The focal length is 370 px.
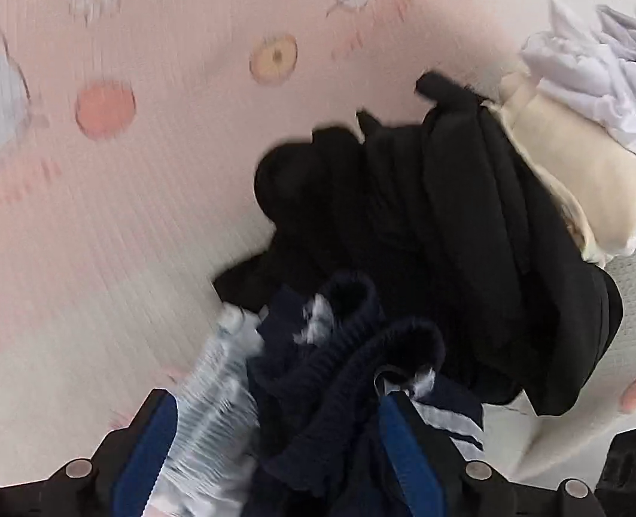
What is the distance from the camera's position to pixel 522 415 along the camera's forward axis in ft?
1.239

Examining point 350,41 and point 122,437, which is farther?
point 350,41

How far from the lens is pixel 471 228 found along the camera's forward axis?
0.171 metres

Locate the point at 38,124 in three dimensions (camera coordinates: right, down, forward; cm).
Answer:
(-25.3, -13.4, 25.4)

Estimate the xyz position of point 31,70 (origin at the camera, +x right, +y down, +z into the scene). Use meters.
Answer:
(-0.240, -0.174, 0.216)

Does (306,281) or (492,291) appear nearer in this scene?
(492,291)

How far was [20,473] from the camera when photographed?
0.492 feet

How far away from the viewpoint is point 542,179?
165mm

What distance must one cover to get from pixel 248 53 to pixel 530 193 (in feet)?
1.155

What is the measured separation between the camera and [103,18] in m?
0.236

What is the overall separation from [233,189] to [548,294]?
284 mm

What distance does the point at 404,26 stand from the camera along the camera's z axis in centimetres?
40.5

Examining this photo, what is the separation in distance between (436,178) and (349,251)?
68 millimetres

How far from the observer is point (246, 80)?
1.319 feet

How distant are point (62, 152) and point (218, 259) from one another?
190 mm

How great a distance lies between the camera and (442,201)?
0.180m

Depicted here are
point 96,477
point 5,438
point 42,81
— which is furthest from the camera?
point 42,81

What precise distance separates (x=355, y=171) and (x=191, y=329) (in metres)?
0.164

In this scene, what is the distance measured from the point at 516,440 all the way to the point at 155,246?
1.450 ft

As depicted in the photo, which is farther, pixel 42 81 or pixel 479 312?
pixel 42 81

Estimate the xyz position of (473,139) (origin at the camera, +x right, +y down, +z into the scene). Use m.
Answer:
(0.081, -0.062, 0.171)

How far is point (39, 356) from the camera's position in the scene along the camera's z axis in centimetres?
19.6

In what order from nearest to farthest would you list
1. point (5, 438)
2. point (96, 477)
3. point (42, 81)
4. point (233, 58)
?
point (96, 477) < point (5, 438) < point (42, 81) < point (233, 58)
